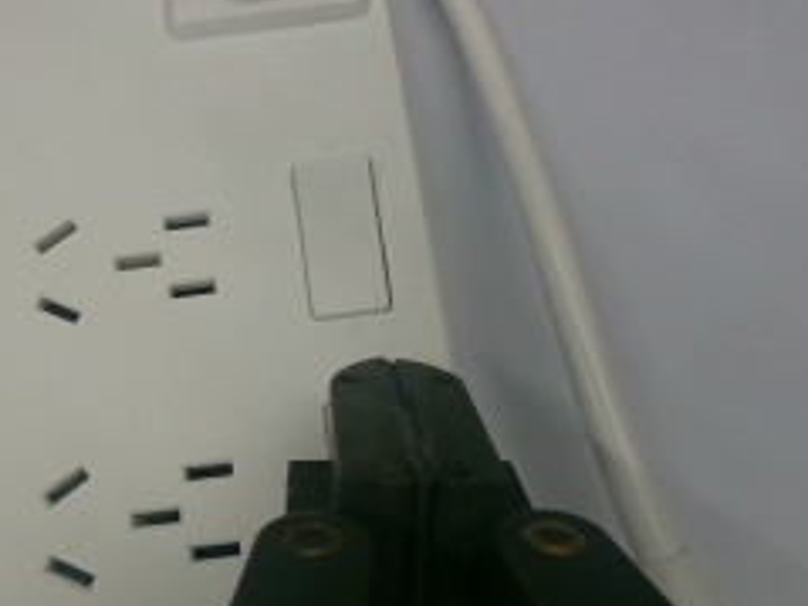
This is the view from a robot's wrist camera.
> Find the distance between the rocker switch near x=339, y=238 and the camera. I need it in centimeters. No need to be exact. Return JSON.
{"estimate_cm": 13}
